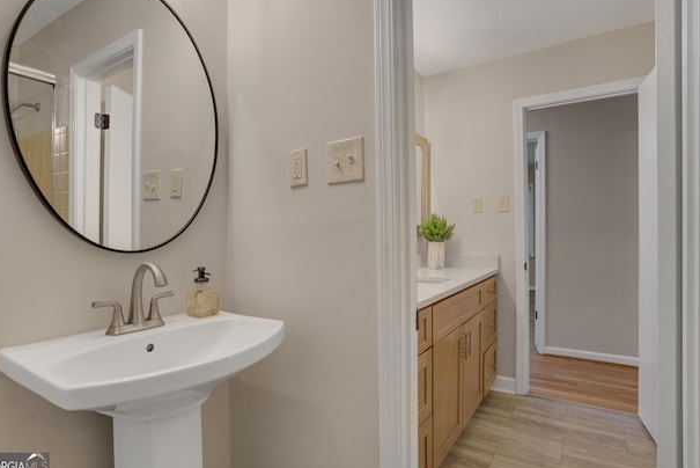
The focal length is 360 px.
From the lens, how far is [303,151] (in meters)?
1.22

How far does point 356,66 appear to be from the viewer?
111 cm

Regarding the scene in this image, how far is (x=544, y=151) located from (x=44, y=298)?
3757 mm

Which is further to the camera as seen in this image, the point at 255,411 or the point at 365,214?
the point at 255,411

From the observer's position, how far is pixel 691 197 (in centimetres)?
75

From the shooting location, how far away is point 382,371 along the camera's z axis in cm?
107

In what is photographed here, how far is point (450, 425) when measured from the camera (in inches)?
71.2

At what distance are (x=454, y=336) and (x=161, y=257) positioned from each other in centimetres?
138

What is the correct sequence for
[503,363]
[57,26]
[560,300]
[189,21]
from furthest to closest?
[560,300]
[503,363]
[189,21]
[57,26]

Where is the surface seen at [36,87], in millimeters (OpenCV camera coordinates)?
(-856, -400, 971)

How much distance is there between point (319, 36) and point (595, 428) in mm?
2574

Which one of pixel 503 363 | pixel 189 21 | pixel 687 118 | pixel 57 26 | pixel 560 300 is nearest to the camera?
pixel 687 118

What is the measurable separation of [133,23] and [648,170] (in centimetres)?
257

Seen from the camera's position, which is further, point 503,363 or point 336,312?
point 503,363

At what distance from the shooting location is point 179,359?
3.62ft

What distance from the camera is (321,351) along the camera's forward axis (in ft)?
3.95

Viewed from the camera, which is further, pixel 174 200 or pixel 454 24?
pixel 454 24

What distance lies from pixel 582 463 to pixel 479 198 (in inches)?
68.1

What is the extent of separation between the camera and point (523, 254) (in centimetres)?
262

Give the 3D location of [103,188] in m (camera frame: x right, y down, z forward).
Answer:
(-0.76, -0.14, 1.10)

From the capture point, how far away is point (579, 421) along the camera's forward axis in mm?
2251

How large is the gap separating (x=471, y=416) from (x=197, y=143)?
84.0 inches

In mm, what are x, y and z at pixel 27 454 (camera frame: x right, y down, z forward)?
(-862, 588, 961)
